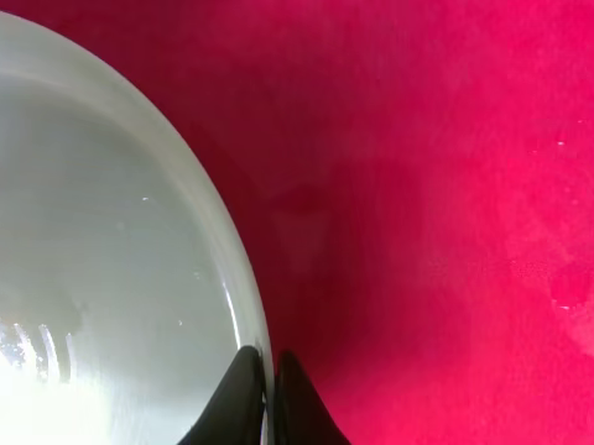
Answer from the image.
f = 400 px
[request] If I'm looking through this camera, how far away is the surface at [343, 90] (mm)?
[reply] Roughly 100mm.
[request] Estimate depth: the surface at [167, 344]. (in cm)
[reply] That's 10.8cm.
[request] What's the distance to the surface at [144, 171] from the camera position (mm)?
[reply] Around 107mm.
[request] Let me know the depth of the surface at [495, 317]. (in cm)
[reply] I'd estimate 9.8cm.
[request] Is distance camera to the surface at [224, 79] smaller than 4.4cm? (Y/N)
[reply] N.
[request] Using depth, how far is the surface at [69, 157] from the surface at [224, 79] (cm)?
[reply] roughly 5.0cm
